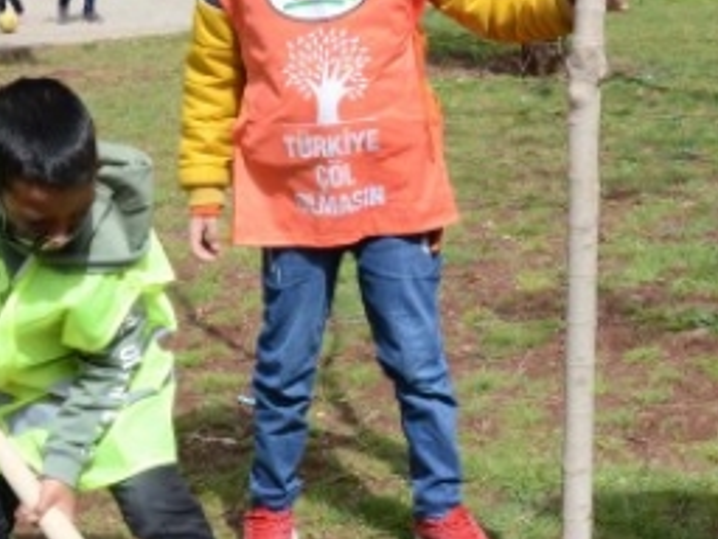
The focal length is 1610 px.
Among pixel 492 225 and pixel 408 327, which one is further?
pixel 492 225

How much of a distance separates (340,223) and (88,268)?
0.72 metres

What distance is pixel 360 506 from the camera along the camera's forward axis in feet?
14.5

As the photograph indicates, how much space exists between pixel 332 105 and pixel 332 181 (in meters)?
0.17

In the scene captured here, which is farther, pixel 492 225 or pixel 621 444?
pixel 492 225

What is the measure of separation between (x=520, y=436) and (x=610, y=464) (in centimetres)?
36

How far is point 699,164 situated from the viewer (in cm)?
835

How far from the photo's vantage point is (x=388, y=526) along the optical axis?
4284 millimetres

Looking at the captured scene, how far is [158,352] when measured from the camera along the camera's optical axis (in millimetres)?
3458

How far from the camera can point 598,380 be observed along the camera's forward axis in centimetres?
528

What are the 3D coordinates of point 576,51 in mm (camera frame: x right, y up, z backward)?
(440, 441, -3257)

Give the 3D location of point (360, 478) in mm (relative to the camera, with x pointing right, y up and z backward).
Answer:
(5, -601, -4643)

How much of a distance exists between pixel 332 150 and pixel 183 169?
0.41 metres

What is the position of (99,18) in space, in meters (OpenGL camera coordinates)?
(-2.60, 2.53, -16.75)

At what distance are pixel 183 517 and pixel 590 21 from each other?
1300mm

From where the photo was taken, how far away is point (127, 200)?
328 centimetres

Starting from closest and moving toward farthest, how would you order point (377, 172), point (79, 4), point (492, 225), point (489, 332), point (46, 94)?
point (46, 94) < point (377, 172) < point (489, 332) < point (492, 225) < point (79, 4)

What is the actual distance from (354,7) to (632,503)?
1538mm

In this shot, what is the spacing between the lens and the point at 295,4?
369cm

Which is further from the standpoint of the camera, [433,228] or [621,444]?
[621,444]

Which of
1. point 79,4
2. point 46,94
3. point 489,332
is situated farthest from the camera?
point 79,4

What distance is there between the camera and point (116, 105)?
36.5 feet

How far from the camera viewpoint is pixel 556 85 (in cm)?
1126
